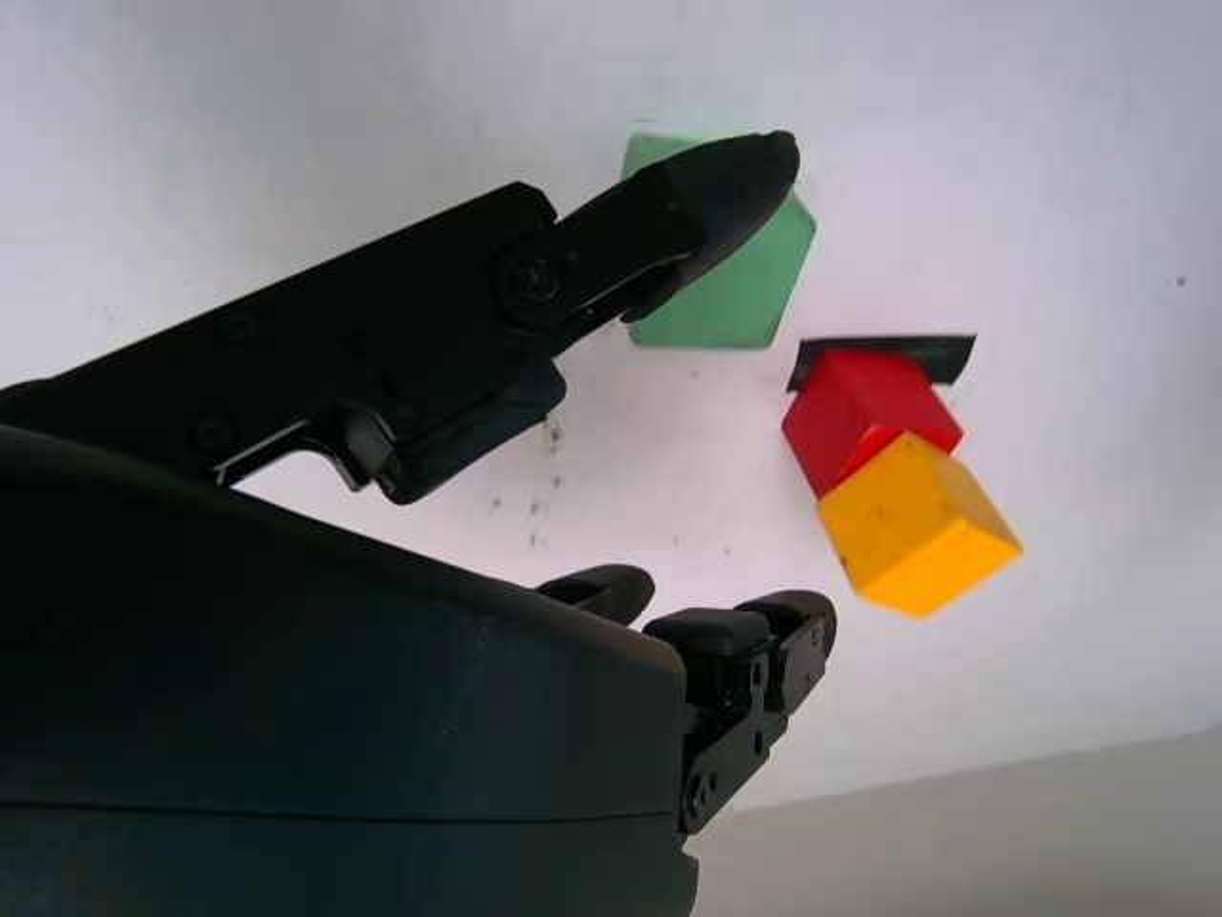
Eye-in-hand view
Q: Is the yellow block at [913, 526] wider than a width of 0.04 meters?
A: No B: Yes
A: B
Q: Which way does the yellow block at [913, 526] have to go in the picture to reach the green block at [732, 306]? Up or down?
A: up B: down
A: A
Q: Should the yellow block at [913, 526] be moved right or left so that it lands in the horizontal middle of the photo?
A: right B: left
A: B
